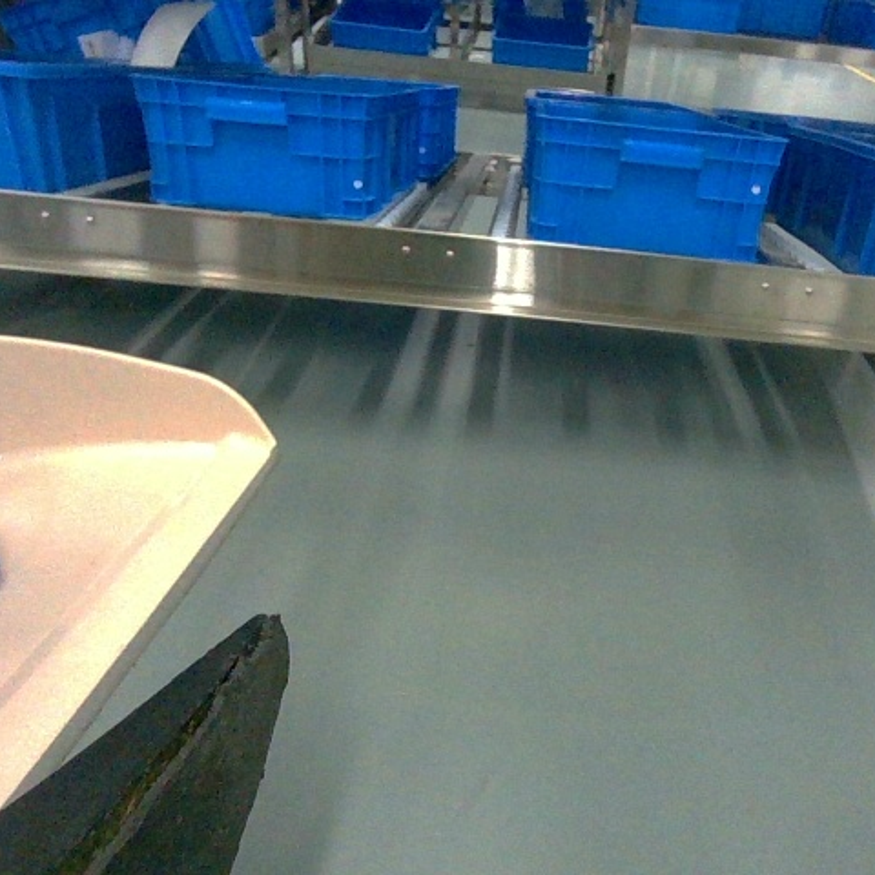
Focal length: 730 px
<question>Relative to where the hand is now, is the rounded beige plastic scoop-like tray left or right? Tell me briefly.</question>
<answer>Left, no doubt.</answer>
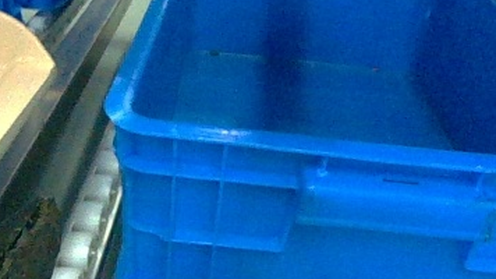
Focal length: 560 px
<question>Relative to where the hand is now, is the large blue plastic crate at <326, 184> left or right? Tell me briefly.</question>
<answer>Right, no doubt.</answer>
